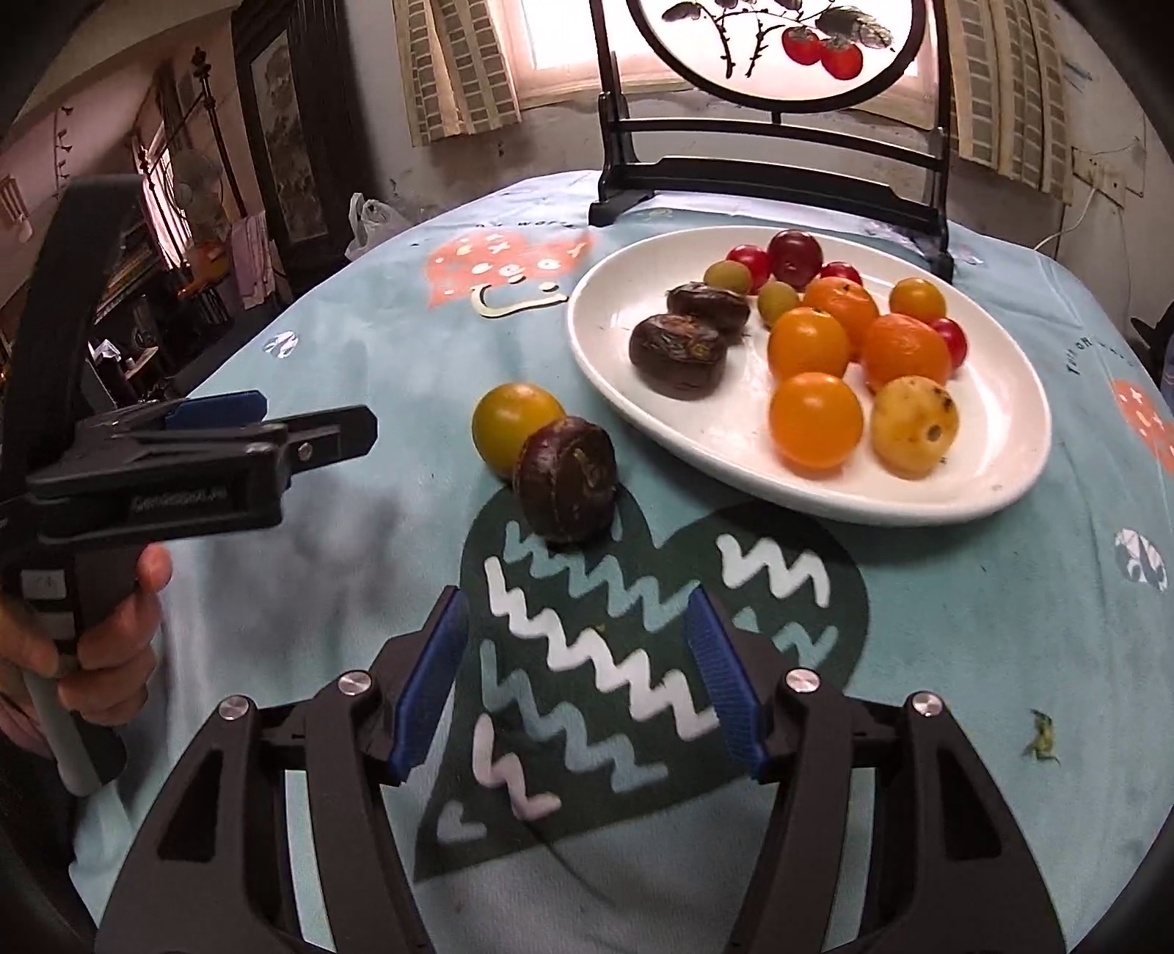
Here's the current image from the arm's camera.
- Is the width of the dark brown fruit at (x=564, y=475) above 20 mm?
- Yes
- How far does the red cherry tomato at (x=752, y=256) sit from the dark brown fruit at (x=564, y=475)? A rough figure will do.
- 202 mm
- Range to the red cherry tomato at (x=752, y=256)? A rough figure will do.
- 240 mm
